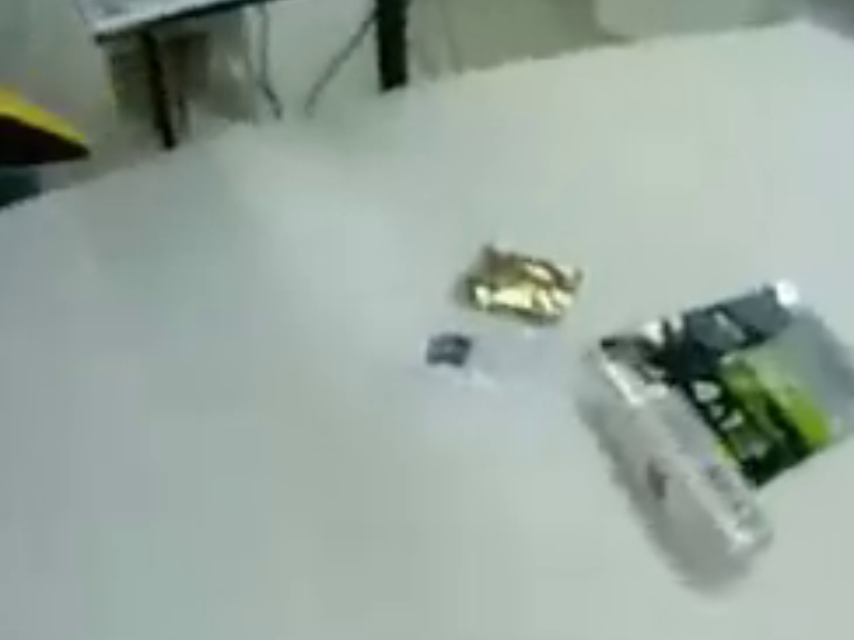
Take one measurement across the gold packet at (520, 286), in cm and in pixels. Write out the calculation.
Physical size: about 6.4 cm
Opposite edges: (468, 274), (573, 300)
Size in pixels = sqrt((573 - 468)^2 + (300 - 274)^2) = 108 px
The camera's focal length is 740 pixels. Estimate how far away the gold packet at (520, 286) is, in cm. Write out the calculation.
Depth = focal length * physical size / size in pixels = 740 * 6.4 / 108 = 43.9 cm
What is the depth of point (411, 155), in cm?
55.4
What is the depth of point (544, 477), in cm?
32.4
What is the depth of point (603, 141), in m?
0.567
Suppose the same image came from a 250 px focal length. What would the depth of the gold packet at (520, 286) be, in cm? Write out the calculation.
Depth = focal length * physical size / size in pixels = 250 * 6.4 / 108 = 14.8 cm
